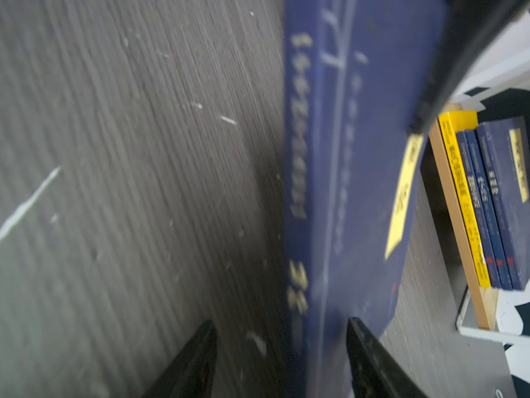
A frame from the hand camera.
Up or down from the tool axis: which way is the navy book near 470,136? up
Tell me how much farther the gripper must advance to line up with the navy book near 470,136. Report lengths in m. roughly 0.202 m
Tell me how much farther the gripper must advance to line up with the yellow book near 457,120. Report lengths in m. roughly 0.230 m
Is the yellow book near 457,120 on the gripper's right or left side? right
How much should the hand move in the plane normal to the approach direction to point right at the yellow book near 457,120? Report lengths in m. right: 0.225 m, up: 0.045 m
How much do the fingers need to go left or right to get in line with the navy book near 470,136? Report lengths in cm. right: 22.5 cm
